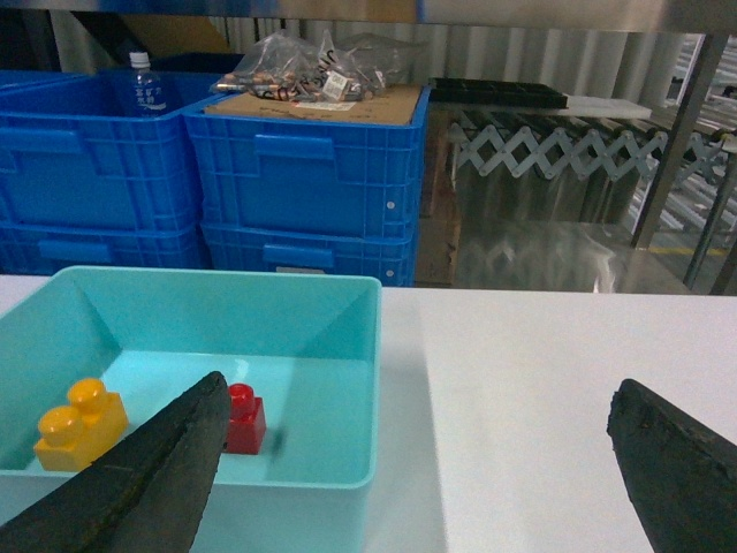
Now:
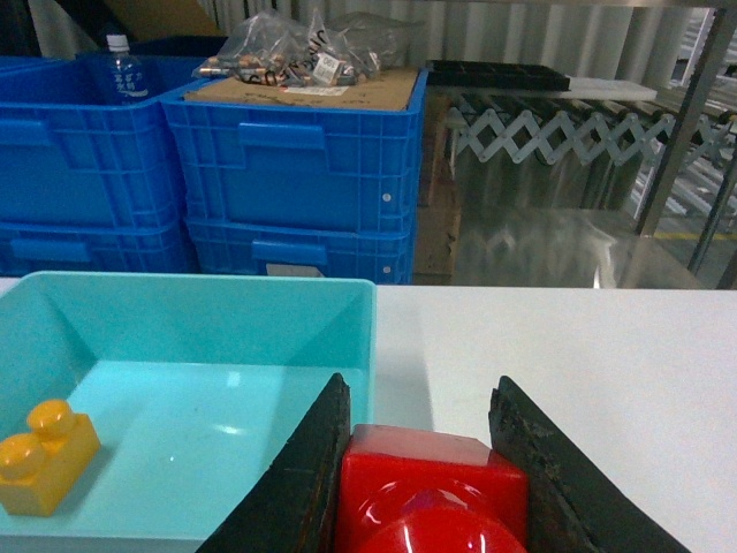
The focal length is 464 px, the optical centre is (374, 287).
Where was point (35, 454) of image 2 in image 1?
[75, 424]
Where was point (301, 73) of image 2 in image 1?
[311, 89]
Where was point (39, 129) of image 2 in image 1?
[71, 138]
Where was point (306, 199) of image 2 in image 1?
[315, 206]
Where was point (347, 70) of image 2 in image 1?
[354, 87]
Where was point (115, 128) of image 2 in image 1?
[141, 138]
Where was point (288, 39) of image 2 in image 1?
[300, 58]
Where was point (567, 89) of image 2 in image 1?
[564, 106]
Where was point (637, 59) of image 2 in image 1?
[633, 79]
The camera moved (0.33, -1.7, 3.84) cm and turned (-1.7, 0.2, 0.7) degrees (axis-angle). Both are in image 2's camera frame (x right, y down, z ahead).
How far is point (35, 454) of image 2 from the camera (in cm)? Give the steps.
Same point in image 1: (75, 424)
Lens distortion: small
Corrected for the turn = (75, 424) rotated by (1.7, -0.2, -0.7) degrees = (77, 413)
Disparity in x = 77 − 35 = 42 px
Pixels from centre = 77 − 374 = -297 px
Depth = (focal length × move right − pixels from centre × move ahead) / disparity = (464 × 0.33 − (-297) × 3.84) / 42 = (153.12 − (-1140.48)) / 42 = 1293.6 / 42 = 30.8 cm
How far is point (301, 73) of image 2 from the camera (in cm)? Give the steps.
Same point in image 1: (311, 89)
Lens distortion: small
Corrected for the turn = (311, 89) rotated by (1.7, -0.2, -0.7) degrees = (306, 73)
Disparity in x = 306 − 301 = 5 px, too small to triangulate
Depth ≈ 73.5 cm
